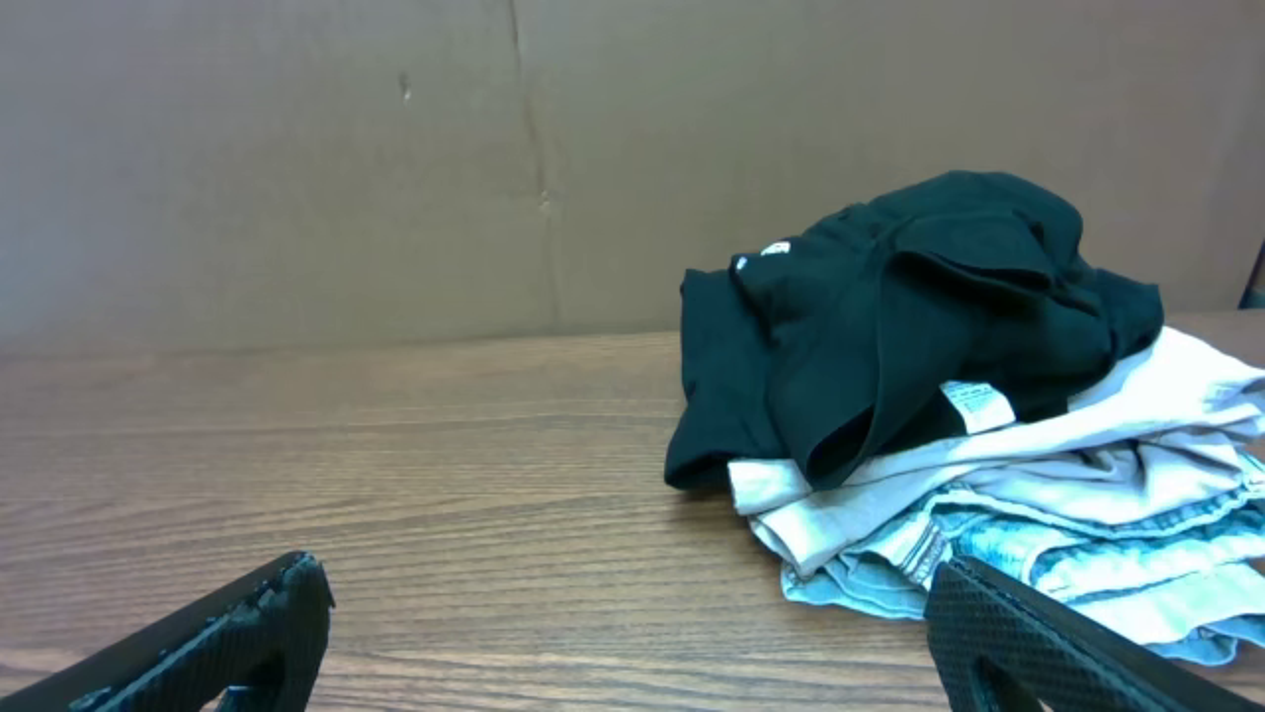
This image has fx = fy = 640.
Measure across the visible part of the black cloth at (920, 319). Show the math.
Physical size ~ 23.1 cm
Endpoints: (687, 395), (1088, 266)
Size in pixels = sqrt((1088 - 687)**2 + (395 - 266)**2) = 421 px
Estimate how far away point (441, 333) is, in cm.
65.8
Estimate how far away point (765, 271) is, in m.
0.409
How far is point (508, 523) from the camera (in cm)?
39.6
